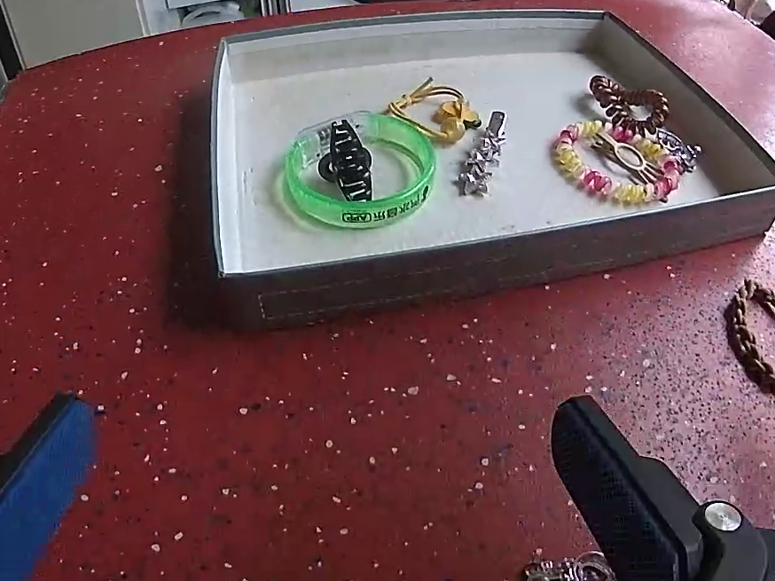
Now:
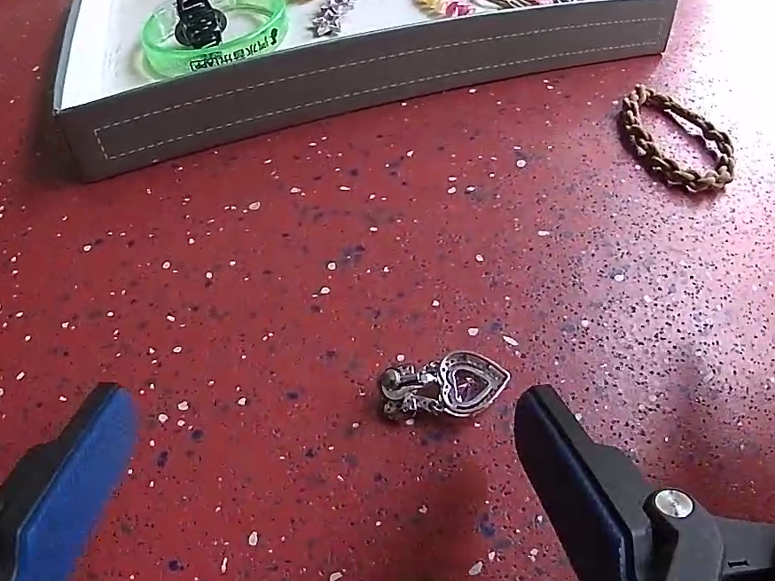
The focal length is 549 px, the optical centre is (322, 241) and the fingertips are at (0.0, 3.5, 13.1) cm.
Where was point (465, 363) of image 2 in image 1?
[591, 560]
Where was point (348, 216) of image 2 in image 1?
[498, 412]
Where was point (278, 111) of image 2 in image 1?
[437, 291]
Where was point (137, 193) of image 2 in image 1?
[293, 357]
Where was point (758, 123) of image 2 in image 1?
out of view
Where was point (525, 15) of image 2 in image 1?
[663, 211]
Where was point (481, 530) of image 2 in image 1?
out of view
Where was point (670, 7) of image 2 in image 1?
out of view
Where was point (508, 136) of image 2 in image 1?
[637, 332]
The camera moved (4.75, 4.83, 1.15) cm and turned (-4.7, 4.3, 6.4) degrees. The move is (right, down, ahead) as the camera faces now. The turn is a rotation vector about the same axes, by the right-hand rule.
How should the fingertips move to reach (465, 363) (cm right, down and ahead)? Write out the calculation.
Match in image 1: (591, 560)
Lens distortion: too large to triangulate
Depth by eye: about 14.1 cm
Right of the camera: about 3.8 cm
Down from the camera: about 3.3 cm
From the fingertips = (right, down, depth) - fingertips = (3.8, 3.3, 14.1) - (0.0, 3.5, 13.1) = (3.8, -0.2, 1.0) cm
Would the fingertips close on that exact spot? maybe
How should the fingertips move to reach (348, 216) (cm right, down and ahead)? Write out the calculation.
Match in image 1: (498, 412)
Lens distortion: too large to triangulate
Depth by eye: about 18.4 cm
Right of the camera = (x - centre x) * depth / focal length = (348 - 322) * 18.4 / 549 = 0.9 cm
Down from the camera = (y - centre y) * depth / focal length = (216 - 241) * 18.4 / 549 = -0.8 cm
From the fingertips = (right, down, depth) - fingertips = (0.9, -0.8, 18.4) - (0.0, 3.5, 13.1) = (0.9, -4.3, 5.3) cm
Would the fingertips close on that exact spot? no
